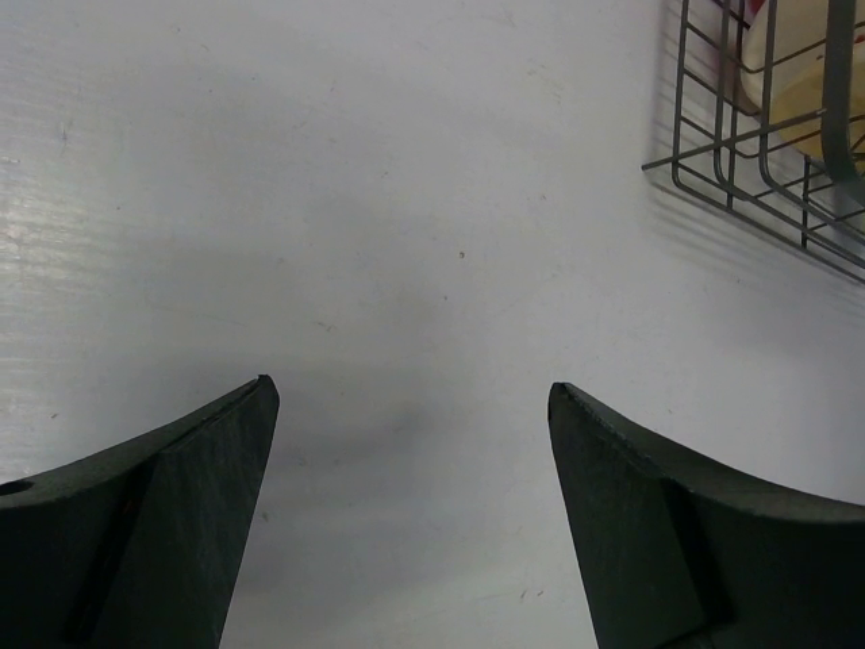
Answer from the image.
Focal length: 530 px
[request] Is the rack @ (731,161) located at the right of the gripper, in this picture?
[reply] yes
[request] How far back from the lens is the rack @ (731,161)?
[reply] The rack @ (731,161) sits 15.0 inches from the camera.
